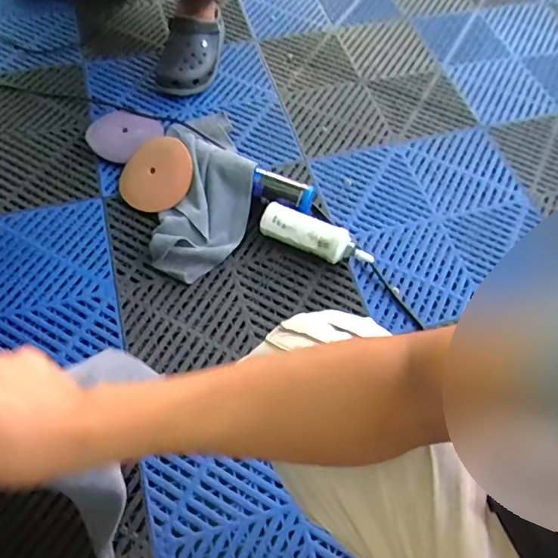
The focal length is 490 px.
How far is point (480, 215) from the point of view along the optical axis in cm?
94.0

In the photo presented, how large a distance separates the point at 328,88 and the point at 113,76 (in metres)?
0.487

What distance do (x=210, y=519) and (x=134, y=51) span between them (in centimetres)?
104.6

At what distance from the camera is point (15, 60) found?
1109 millimetres

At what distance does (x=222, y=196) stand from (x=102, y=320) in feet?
0.983

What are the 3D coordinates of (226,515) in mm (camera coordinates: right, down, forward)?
(-72, 324, 664)

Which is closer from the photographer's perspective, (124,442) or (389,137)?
(124,442)

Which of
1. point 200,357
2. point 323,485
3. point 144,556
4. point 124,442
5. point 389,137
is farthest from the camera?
point 389,137

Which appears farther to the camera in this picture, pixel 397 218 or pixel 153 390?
pixel 397 218

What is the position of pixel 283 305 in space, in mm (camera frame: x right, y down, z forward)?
(8, 46, 825)

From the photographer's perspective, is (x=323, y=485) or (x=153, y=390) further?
(x=323, y=485)

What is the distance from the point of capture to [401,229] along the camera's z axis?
90.8 centimetres

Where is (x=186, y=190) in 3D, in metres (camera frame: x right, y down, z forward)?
(-0.168, -0.160, 0.879)

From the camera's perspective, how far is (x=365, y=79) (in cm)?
114.8

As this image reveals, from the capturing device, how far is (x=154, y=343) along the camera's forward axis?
783mm

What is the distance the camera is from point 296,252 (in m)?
0.867

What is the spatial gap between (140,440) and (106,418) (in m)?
0.025

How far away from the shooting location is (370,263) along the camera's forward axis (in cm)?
85.2

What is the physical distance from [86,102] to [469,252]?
0.844 metres

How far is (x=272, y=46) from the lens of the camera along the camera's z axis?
46.78 inches

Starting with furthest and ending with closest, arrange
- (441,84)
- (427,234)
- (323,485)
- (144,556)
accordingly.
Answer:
(441,84), (427,234), (144,556), (323,485)

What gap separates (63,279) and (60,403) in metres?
0.575

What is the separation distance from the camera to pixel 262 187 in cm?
89.3
